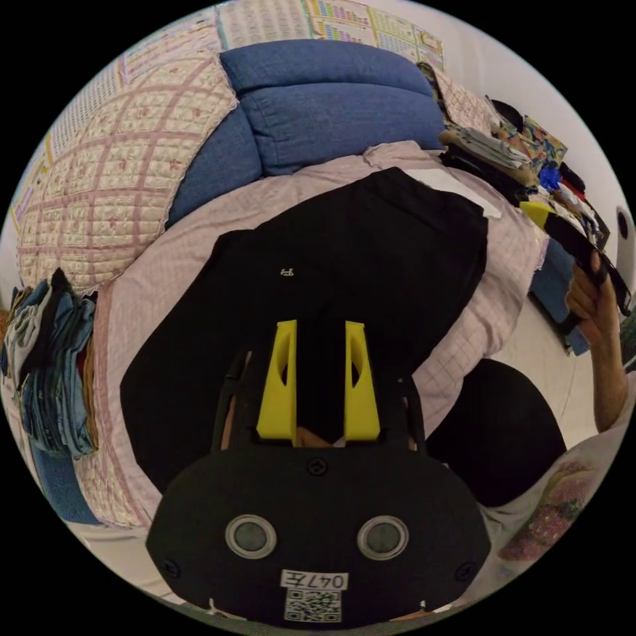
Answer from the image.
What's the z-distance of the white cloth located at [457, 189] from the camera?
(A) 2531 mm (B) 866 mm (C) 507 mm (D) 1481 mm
C
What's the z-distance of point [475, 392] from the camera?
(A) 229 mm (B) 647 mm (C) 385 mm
A
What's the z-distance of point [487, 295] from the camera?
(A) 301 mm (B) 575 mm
A
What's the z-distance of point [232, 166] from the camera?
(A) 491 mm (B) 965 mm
A
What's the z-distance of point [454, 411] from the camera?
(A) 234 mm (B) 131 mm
A
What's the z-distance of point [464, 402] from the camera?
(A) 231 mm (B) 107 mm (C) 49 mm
A
